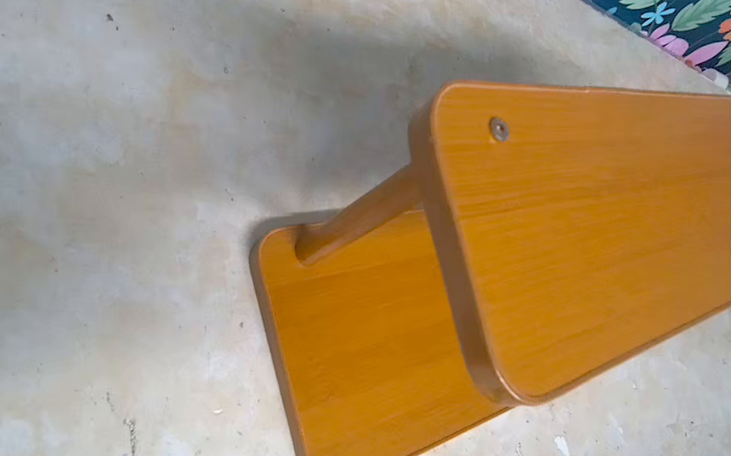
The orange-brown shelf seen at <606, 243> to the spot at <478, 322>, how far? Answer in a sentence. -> I'd say 76 millimeters.
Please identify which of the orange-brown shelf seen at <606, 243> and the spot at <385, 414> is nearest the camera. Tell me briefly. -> the orange-brown shelf seen at <606, 243>
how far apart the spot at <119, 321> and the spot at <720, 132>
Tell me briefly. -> Around 315 millimeters.
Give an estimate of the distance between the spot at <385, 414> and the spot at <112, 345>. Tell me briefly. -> 149 millimeters or so.
